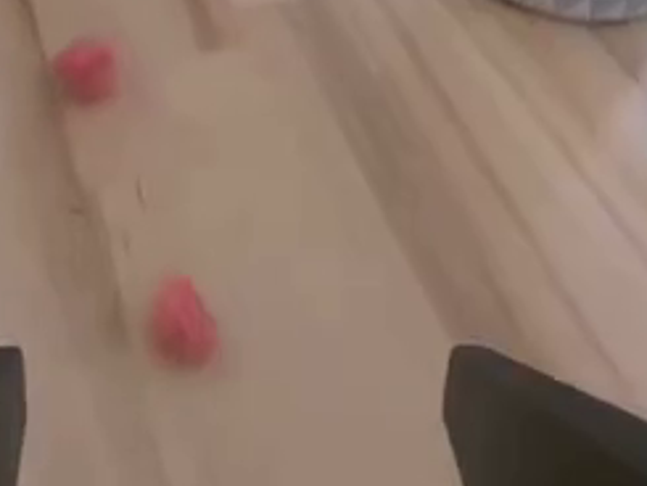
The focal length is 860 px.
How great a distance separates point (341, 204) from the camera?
0.34 meters

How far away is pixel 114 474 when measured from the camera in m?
0.27

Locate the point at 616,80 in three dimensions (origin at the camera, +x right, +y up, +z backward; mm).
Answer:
(129, 74, -414)

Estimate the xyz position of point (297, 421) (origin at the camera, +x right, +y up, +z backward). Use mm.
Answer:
(-10, -59, -288)

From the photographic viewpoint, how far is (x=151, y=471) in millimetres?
268

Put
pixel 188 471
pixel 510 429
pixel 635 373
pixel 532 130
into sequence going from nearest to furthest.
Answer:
pixel 510 429
pixel 188 471
pixel 635 373
pixel 532 130

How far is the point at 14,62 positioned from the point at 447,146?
7.50 inches

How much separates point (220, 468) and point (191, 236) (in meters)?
0.09

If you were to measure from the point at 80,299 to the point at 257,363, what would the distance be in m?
0.07

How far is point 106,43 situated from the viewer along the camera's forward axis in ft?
1.23

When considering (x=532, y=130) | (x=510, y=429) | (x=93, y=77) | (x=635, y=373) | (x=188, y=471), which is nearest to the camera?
(x=510, y=429)

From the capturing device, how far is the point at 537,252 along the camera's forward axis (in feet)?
1.14

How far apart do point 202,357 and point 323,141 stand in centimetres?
11.4

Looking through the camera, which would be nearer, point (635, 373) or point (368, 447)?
point (368, 447)

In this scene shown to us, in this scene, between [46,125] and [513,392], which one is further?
[46,125]

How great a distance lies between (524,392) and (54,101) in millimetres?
298

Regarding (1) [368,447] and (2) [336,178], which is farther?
(2) [336,178]

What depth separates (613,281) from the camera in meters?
0.34

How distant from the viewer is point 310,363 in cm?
30.1

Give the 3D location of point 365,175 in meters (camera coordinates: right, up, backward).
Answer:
(0.015, 0.027, -0.355)

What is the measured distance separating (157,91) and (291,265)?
0.10m

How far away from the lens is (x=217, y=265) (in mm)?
318

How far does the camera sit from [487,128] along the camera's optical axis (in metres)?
0.38
